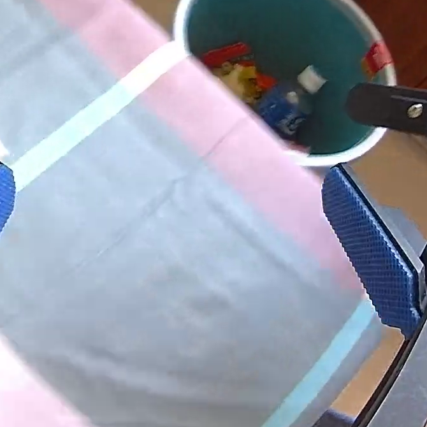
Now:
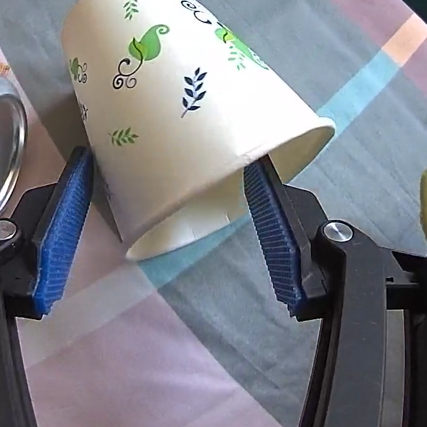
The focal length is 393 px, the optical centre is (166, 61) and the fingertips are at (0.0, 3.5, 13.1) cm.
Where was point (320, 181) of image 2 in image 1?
[45, 189]
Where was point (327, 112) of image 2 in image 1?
[57, 137]
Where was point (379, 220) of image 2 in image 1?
[96, 221]
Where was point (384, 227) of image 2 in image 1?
[98, 227]
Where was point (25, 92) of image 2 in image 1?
out of view
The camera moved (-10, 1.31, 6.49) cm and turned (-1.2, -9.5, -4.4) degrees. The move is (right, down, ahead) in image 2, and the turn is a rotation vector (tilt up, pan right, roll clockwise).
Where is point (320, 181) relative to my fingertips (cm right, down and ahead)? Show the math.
In image 1: (45, 189)
Lens distortion: too large to triangulate
Depth by eye ≈ 14.7 cm
Right of the camera ≈ 6.4 cm
Down from the camera ≈ 5.0 cm
Offset = (right, down, depth) − fingertips = (6.4, 5.0, 14.7) − (0.0, 3.5, 13.1) = (6.4, 1.5, 1.6) cm
If I closed now, would that point be between the fingertips? no
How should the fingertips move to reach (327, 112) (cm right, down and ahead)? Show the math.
In image 1: (57, 137)
Lens distortion: too large to triangulate
Depth by eye ≈ 16.4 cm
Right of the camera ≈ 7.2 cm
Down from the camera ≈ 2.3 cm
Offset = (right, down, depth) − fingertips = (7.2, 2.3, 16.4) − (0.0, 3.5, 13.1) = (7.2, -1.2, 3.3) cm
If I closed now, would that point be between the fingertips? no
